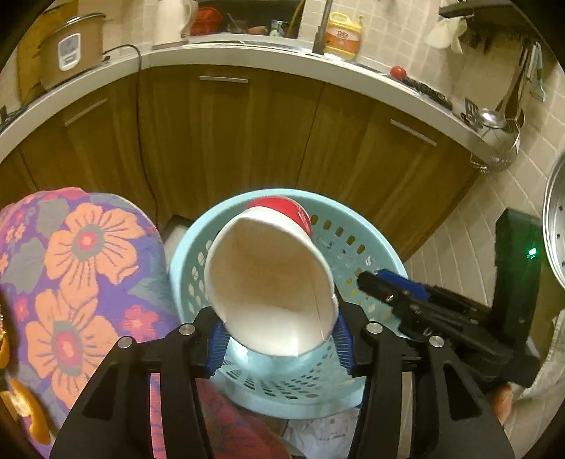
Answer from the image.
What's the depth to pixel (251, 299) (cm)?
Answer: The camera is 10.1 centimeters from pixel (251, 299).
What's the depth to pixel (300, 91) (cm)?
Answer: The camera is 43.7 centimeters from pixel (300, 91).
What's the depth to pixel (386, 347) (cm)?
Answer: The camera is 6.2 centimeters from pixel (386, 347).
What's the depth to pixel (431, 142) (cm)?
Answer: The camera is 41.8 centimeters from pixel (431, 142).
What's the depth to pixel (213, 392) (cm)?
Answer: The camera is 11.0 centimeters from pixel (213, 392).
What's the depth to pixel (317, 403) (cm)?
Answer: The camera is 13.6 centimeters from pixel (317, 403).
